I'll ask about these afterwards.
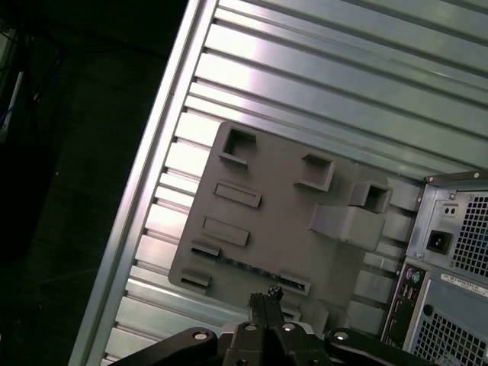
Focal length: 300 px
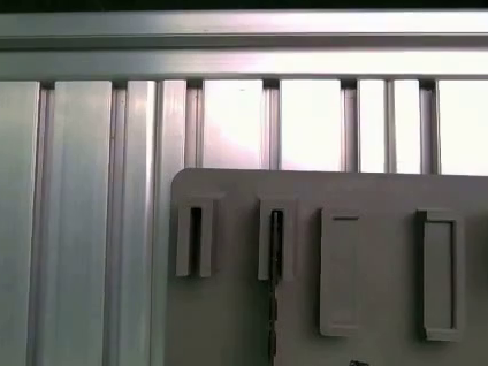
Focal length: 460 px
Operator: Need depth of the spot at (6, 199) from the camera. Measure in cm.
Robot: 23.0cm.
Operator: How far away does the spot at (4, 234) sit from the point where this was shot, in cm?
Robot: 22.9cm.
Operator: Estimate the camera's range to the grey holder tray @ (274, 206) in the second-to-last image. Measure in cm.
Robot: 36.3cm.
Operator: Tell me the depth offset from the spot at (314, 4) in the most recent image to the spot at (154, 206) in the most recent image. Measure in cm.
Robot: -77.6cm.
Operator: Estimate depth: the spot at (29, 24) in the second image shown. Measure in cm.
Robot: 23.0cm.
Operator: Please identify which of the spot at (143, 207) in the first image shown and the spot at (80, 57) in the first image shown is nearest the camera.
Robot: The spot at (143, 207) in the first image shown.
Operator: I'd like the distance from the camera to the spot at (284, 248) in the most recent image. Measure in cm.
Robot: 20.4cm.
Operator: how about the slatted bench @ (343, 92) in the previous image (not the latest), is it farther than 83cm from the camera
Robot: No.
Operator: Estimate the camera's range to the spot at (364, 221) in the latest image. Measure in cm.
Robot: 22.0cm.
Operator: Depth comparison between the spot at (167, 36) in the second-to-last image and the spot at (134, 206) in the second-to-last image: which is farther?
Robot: The spot at (167, 36) in the second-to-last image.
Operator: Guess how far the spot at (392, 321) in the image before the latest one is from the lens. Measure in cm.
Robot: 34.4cm.
